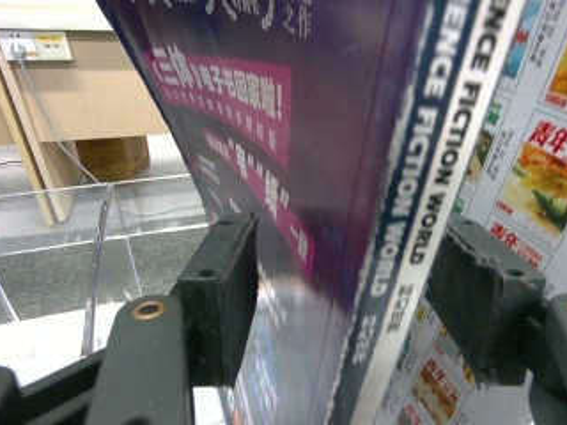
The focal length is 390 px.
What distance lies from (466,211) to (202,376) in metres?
0.11

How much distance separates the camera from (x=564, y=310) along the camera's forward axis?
0.204 feet

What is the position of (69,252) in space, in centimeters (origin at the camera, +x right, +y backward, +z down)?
(-13.8, -25.9, 2.6)

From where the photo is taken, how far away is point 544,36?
0.10 m

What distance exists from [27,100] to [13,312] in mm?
1247

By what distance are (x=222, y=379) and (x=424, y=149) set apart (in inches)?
2.33

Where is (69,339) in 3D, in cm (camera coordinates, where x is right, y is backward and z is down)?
(-15.7, -29.5, 9.4)

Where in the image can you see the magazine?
(335, 149)

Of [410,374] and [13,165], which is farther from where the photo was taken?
[13,165]

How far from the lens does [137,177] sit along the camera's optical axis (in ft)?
6.05

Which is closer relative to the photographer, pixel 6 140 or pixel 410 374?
pixel 410 374

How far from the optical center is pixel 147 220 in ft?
0.86

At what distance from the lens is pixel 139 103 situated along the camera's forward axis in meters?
1.35

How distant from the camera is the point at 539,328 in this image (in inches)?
2.64

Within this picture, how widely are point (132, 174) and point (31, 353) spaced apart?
162.7 centimetres

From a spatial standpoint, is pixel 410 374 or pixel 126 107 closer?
pixel 410 374

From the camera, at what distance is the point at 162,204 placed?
25.8 centimetres

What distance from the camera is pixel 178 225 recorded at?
0.27 meters
